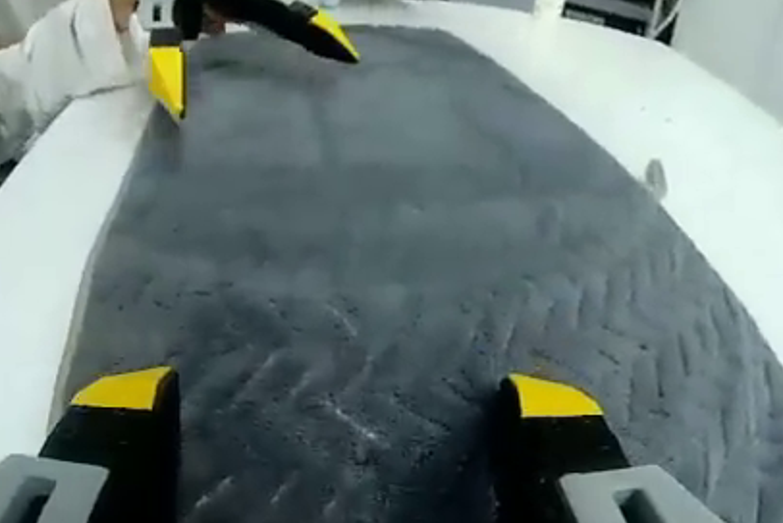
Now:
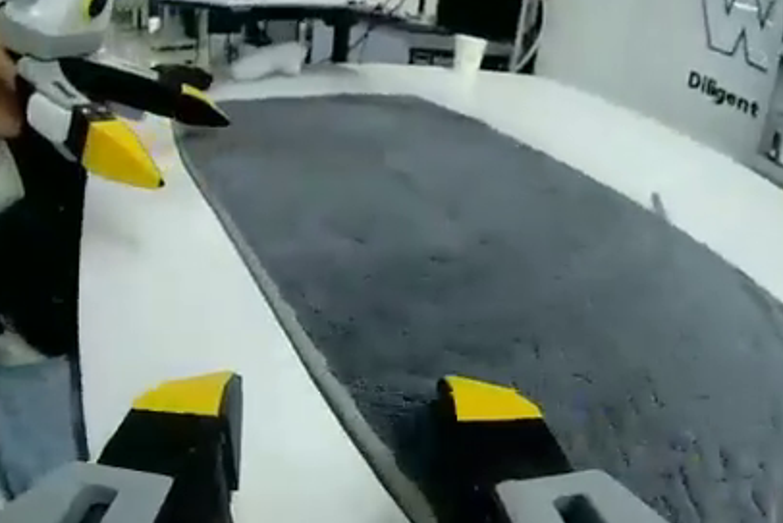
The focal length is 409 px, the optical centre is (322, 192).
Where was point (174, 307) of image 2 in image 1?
[51, 169]
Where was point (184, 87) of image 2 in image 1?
moved
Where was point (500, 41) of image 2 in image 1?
[639, 4]
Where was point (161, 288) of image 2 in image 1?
[56, 158]
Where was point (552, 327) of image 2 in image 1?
[262, 249]
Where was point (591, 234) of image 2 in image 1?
[469, 184]
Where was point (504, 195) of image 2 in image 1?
[399, 125]
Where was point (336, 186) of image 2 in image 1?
[231, 99]
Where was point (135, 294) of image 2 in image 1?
[43, 160]
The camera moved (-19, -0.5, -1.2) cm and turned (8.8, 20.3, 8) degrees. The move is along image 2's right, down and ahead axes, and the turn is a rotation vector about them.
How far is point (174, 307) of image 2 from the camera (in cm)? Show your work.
Same point in image 1: (51, 169)
Lens distortion: too large to triangulate
Estimated depth ≈ 16.7 cm
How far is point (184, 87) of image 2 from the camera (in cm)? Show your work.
Same point in image 1: it moved, so can't triangulate
Estimated depth ≈ 31.2 cm
